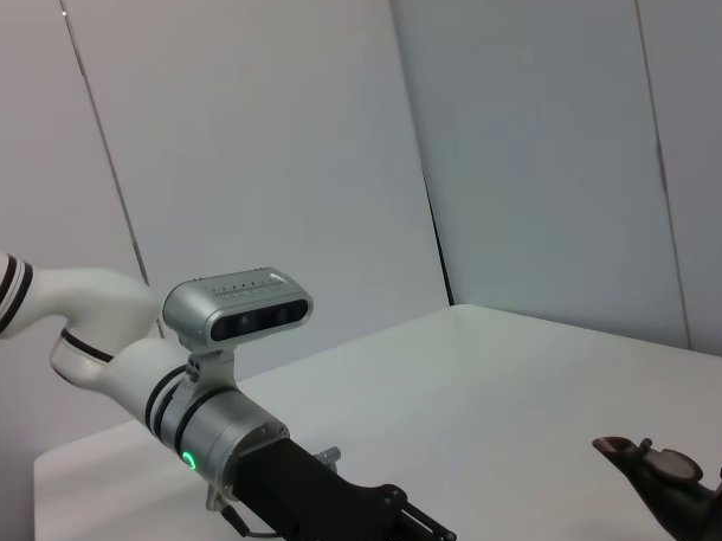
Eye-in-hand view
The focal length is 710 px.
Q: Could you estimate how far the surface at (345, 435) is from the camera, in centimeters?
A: 68
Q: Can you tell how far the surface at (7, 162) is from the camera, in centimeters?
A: 78
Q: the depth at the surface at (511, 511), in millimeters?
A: 490
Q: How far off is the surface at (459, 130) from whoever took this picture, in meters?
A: 0.92
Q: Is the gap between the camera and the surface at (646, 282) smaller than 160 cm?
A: Yes
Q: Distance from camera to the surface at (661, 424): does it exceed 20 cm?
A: Yes
